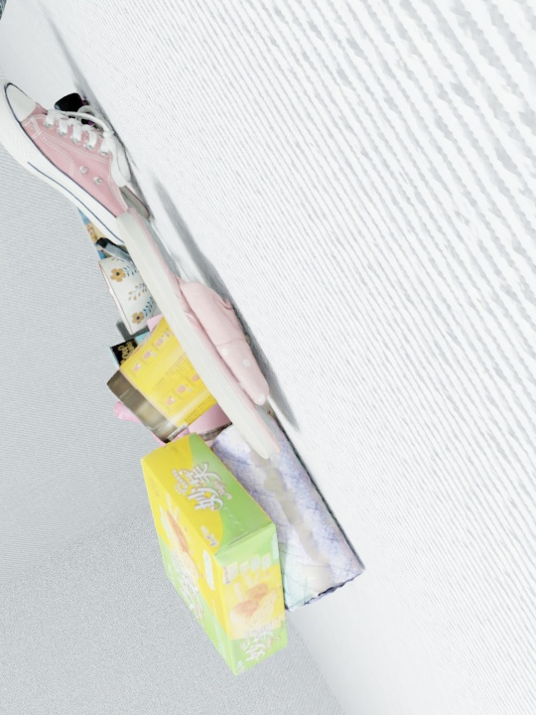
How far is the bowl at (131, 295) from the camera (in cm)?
128.3
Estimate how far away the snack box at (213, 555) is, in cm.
94.8
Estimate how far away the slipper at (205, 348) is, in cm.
85.4
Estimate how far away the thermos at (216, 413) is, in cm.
107.2
